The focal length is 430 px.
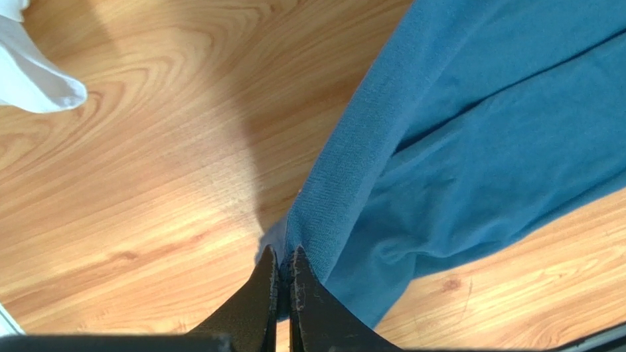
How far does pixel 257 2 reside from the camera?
284 millimetres

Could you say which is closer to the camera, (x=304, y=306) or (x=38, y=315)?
(x=304, y=306)

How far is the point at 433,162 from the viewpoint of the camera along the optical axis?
0.329 m

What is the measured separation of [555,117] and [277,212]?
0.732ft

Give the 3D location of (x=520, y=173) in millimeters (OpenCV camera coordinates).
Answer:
(161, -1, 347)

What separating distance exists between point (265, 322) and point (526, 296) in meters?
0.380

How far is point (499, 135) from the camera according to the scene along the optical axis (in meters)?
0.336

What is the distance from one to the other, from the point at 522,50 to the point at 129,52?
271mm

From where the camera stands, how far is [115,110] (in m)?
0.292

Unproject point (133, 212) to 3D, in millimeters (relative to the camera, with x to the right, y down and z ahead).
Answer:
(-136, 28, 316)

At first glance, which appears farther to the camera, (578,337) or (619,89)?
(578,337)

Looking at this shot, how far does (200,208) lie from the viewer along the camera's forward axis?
323 millimetres

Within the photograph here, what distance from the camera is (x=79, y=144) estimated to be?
0.967 feet

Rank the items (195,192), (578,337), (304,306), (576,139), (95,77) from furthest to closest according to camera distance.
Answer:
(578,337)
(576,139)
(195,192)
(95,77)
(304,306)

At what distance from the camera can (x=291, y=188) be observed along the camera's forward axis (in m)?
0.328

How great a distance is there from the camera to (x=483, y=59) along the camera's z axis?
1.032 feet

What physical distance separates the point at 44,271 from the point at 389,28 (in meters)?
0.315

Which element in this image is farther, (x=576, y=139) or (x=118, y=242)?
(x=576, y=139)

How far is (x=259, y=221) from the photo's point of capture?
333 mm

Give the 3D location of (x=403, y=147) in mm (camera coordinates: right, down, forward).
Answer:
(67, -21, 326)

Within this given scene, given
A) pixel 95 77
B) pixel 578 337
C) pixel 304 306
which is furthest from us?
pixel 578 337

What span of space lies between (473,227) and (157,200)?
245 mm

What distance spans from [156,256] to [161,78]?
137 mm
